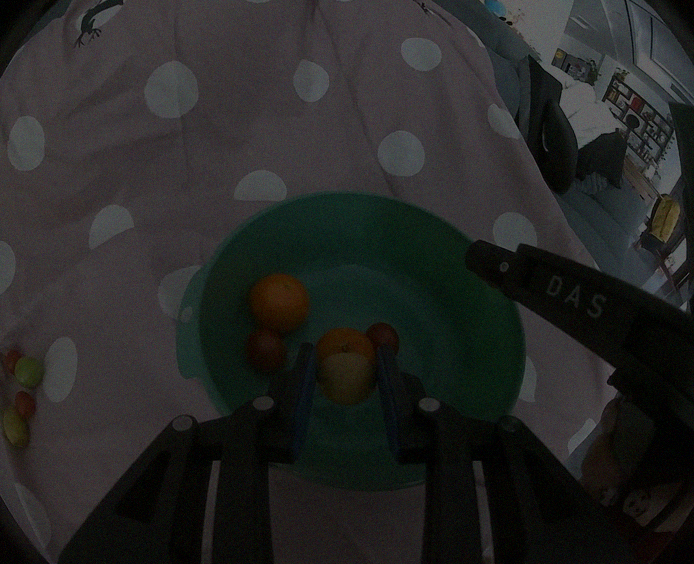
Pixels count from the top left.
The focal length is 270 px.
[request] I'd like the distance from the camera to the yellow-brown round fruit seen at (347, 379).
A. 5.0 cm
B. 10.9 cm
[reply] B
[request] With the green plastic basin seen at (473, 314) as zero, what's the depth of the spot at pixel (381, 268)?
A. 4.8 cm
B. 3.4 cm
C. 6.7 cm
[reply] A
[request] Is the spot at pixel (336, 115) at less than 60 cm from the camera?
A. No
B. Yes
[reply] B
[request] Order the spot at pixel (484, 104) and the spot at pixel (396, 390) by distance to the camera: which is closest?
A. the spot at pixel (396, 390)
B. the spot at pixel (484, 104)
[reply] A
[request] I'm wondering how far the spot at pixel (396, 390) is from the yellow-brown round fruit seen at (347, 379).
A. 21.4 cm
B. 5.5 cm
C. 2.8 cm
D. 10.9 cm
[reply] C
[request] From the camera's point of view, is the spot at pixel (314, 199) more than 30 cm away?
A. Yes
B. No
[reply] B
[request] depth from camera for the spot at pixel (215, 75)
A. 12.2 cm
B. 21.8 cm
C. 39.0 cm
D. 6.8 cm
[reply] B
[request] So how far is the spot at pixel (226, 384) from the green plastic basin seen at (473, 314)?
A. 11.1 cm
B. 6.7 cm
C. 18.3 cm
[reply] C
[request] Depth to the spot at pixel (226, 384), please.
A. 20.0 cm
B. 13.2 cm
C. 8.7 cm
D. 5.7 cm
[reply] B
